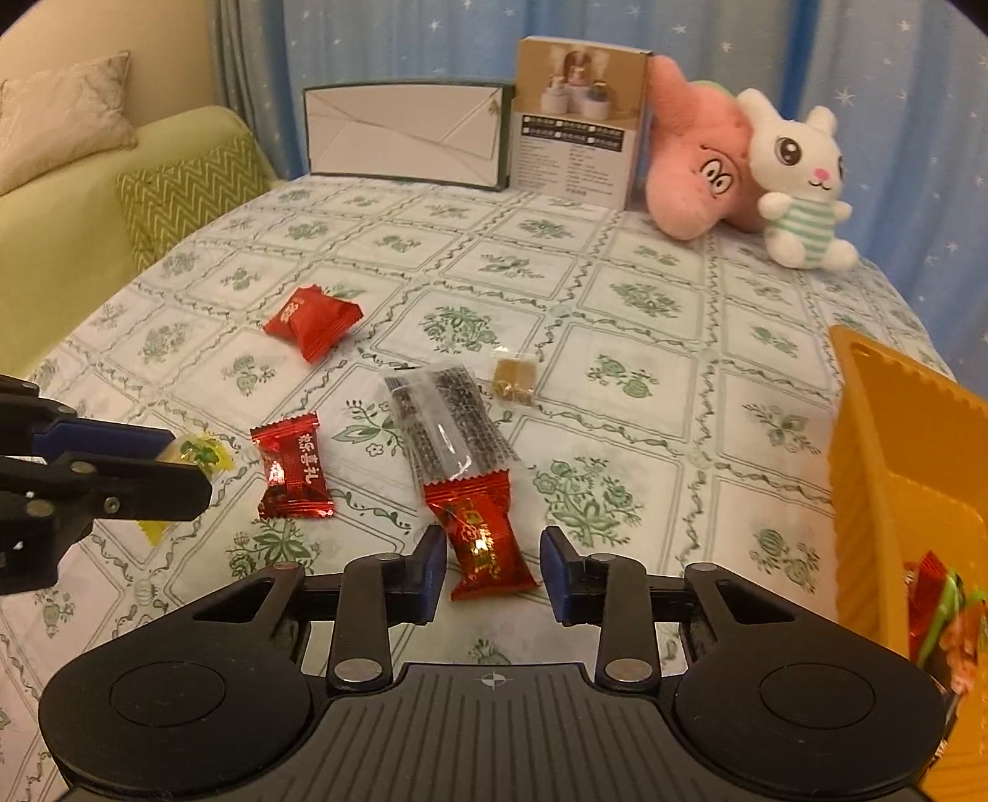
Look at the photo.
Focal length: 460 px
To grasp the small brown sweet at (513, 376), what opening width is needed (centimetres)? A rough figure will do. 2 cm
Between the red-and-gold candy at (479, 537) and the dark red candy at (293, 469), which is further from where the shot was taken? the dark red candy
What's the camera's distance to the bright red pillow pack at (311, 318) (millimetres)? 247 mm
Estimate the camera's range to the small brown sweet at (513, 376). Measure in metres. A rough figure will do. 0.23 m
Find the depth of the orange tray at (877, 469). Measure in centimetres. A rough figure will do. 13 cm
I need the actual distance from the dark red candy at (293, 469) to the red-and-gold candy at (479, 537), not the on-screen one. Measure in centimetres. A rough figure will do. 9 cm
